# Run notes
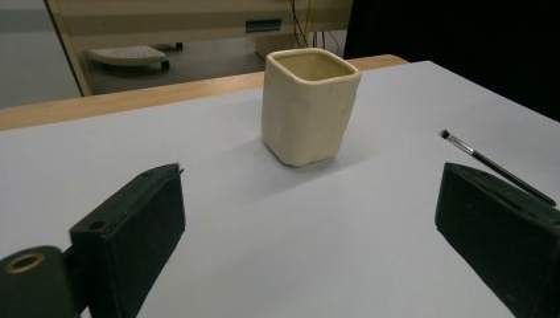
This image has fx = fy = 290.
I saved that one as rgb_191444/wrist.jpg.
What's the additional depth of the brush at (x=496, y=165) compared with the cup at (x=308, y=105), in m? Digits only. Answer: 0.099
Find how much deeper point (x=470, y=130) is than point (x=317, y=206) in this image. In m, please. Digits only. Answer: 0.147
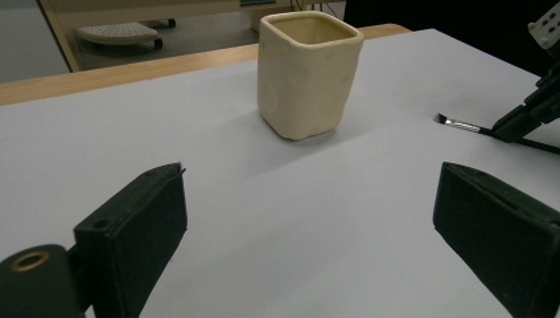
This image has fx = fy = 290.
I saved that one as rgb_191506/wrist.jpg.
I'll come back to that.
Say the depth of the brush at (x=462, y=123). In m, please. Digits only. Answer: 0.365
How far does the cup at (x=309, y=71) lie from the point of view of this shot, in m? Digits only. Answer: 0.249
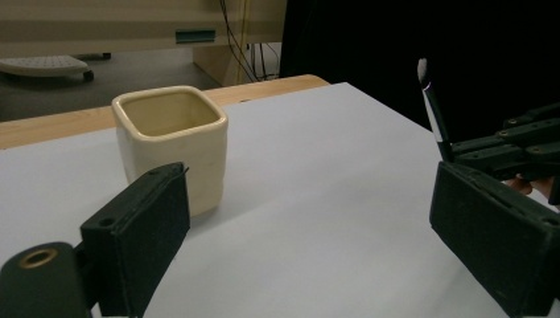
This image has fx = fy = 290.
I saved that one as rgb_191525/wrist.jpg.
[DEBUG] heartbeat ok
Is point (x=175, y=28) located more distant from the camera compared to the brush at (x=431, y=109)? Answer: yes
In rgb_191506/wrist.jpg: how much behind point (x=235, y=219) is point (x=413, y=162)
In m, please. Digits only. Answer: 0.069
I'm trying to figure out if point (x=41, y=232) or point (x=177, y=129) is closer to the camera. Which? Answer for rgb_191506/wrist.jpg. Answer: point (x=41, y=232)
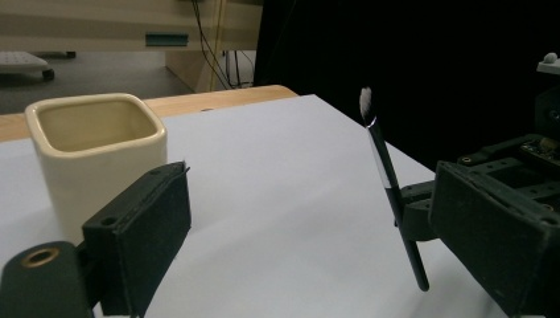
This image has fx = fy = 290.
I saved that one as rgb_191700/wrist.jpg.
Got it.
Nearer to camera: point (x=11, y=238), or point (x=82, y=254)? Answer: point (x=82, y=254)
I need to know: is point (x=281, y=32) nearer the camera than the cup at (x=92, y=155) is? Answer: no
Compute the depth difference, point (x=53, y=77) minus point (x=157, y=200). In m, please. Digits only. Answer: 1.488
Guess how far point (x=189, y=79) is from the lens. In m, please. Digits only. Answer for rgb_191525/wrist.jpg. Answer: 1.886
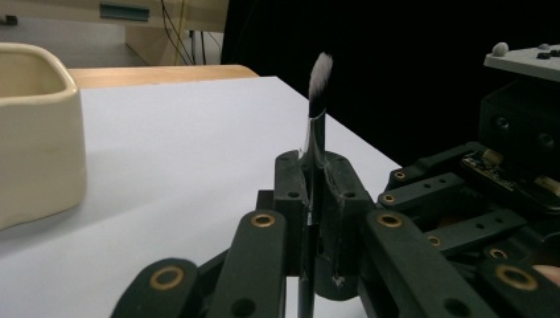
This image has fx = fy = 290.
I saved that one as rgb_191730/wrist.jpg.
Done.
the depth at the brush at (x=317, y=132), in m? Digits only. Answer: 0.089
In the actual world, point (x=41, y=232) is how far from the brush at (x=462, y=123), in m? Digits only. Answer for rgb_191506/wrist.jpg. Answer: 0.452
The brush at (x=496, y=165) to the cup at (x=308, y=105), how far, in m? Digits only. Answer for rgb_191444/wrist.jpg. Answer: 0.279
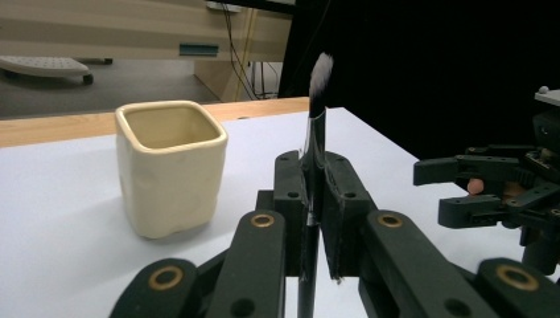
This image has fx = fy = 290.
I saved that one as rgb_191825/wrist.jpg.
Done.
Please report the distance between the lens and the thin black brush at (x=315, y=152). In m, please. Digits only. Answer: 0.089
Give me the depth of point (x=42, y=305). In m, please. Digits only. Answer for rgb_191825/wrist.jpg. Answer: 0.210
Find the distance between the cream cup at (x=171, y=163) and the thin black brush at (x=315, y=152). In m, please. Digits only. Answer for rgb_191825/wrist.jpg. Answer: 0.167
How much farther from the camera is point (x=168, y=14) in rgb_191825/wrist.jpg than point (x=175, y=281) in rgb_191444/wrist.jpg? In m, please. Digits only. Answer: 1.078
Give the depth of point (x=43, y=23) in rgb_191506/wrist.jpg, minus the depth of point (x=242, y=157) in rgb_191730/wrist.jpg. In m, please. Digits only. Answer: 0.692
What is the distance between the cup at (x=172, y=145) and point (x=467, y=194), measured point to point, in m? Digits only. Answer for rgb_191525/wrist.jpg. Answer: 0.196
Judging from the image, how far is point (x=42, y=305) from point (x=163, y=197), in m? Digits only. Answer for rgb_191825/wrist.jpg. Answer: 0.112
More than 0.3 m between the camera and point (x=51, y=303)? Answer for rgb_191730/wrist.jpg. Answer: no
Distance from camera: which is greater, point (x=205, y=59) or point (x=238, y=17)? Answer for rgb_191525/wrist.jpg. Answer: point (x=205, y=59)
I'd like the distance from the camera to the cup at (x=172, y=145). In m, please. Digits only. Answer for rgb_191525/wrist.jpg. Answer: 0.219
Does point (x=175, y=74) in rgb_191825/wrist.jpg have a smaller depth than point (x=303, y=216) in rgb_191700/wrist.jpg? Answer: no
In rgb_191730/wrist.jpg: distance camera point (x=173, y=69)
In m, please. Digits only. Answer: 0.539
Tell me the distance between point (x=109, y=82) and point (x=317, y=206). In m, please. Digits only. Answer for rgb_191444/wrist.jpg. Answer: 1.753
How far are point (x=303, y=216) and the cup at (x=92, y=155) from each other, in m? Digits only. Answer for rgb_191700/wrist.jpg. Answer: 0.223
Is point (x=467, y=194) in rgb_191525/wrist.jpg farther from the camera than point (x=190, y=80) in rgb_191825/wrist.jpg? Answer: no
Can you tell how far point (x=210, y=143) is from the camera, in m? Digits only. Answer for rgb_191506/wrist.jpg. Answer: 0.301
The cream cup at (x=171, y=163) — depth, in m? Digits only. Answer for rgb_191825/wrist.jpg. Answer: 0.225
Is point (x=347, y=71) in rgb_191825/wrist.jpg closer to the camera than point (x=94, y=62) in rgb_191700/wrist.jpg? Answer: yes
